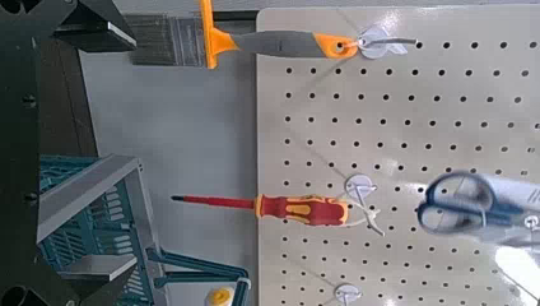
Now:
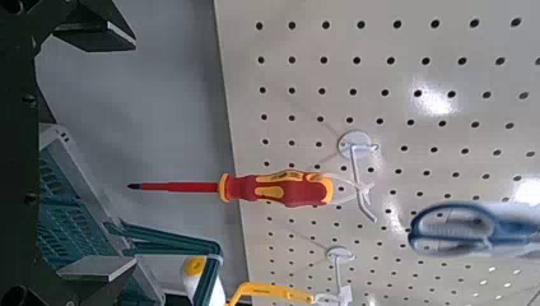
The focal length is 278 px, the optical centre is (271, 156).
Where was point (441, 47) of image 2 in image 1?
[417, 113]
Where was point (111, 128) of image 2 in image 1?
[150, 172]
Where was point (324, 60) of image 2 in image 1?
[334, 120]
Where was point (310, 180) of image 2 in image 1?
[331, 202]
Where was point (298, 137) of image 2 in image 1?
[314, 179]
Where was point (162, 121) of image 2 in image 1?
[196, 167]
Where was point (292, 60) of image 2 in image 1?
[311, 119]
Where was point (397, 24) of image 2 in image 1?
[386, 97]
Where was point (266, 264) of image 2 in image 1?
[278, 304]
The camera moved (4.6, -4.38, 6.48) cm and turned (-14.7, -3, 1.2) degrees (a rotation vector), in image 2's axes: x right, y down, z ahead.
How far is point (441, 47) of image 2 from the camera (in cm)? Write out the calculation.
Same point in image 1: (417, 113)
Lens distortion: small
Without the rotation = (417, 113) rotated by (14.7, 3, -1.2) degrees = (447, 29)
Parallax in y = 29 - 47 = -18 px
Pixels from centre = 29 - 156 = -127 px
Depth = (focal length * move down - pixels from centre * move ahead) / parallax = (278 * (-4.38) - (-127) * 6.48) / (-18) = (-1217.64 - (-822.96)) / (-18) = -394.68 / (-18) = 21.9 cm
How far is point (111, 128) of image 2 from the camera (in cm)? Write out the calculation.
Same point in image 1: (150, 172)
Lens distortion: small
Without the rotation = (150, 172) rotated by (14.7, 3, -1.2) degrees = (165, 103)
Parallax in x = 165 - 111 = 54 px
Pixels from centre = 165 - 271 = -106 px
Depth = (focal length * move right - pixels from centre * move ahead) / parallax = (278 * 4.6 - (-106) * 6.48) / 54 = (1278.8 - (-686.88)) / 54 = 1965.68 / 54 = 36.4 cm
